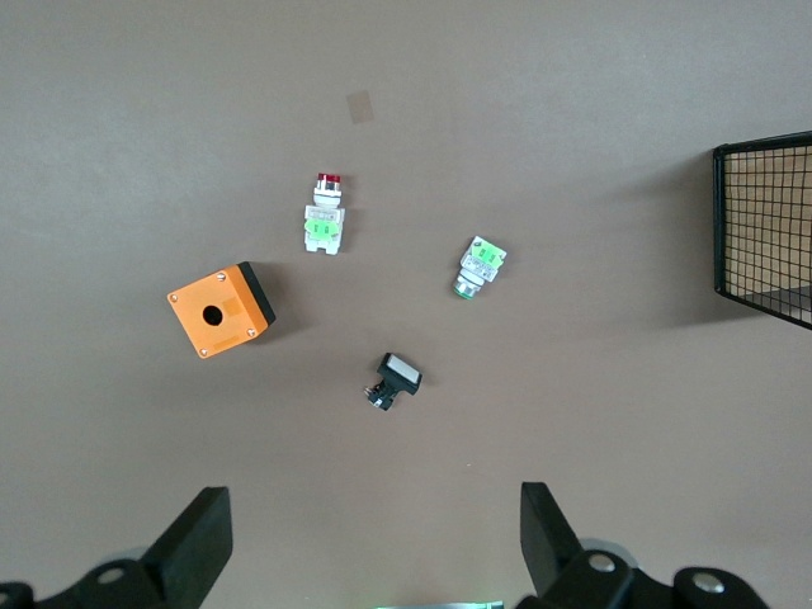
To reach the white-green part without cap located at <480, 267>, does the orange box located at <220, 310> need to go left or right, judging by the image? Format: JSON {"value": "right"}
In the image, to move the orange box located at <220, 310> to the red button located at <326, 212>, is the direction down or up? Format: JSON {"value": "up"}
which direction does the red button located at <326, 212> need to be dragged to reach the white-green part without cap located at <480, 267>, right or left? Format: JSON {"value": "right"}
